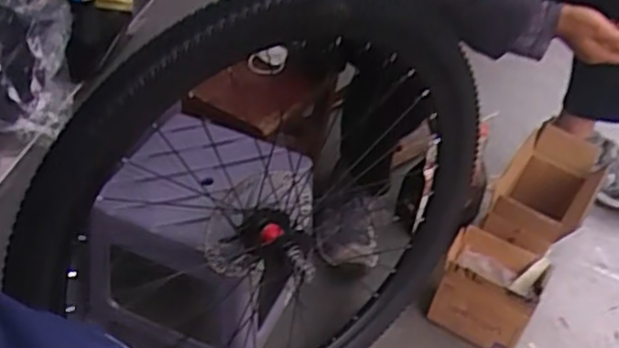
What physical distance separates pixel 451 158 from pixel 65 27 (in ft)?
1.749

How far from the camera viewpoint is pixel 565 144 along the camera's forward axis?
1310 millimetres

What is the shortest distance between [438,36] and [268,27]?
241mm

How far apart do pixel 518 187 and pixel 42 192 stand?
81.6 centimetres

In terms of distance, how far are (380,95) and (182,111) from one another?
0.383 meters

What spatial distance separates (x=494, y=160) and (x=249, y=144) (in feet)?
1.557

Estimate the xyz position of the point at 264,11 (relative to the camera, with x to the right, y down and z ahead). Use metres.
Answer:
(-0.041, -0.144, 0.617)

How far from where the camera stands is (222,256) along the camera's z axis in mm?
871

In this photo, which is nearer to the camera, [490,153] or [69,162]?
[69,162]

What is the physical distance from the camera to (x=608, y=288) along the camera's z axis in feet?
4.106

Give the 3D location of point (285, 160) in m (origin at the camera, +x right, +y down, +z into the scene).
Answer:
(-0.037, -0.020, 1.049)

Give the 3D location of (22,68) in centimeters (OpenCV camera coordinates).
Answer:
(-32.8, -12.1, 77.2)

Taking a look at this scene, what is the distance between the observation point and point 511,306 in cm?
107.3

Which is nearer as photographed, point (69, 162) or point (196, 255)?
point (69, 162)

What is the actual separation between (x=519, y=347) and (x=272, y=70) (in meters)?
0.606

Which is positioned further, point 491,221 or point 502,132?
point 502,132

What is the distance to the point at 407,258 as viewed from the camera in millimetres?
1042

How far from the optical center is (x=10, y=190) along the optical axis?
989 millimetres

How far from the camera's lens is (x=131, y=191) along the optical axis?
95.5 centimetres

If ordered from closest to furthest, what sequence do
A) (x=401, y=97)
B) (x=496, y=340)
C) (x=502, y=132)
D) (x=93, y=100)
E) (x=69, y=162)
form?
(x=93, y=100) < (x=69, y=162) < (x=401, y=97) < (x=496, y=340) < (x=502, y=132)

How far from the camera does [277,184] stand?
2.783 feet

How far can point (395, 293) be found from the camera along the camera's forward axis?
105.0cm

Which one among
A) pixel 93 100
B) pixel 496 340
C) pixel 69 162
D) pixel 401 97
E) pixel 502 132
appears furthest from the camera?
pixel 502 132
